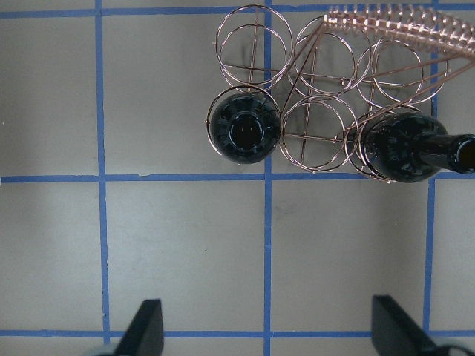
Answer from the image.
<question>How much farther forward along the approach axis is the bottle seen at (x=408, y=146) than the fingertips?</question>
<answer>Approximately 165 mm.</answer>
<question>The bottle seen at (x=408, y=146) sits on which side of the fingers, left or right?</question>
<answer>Right.</answer>
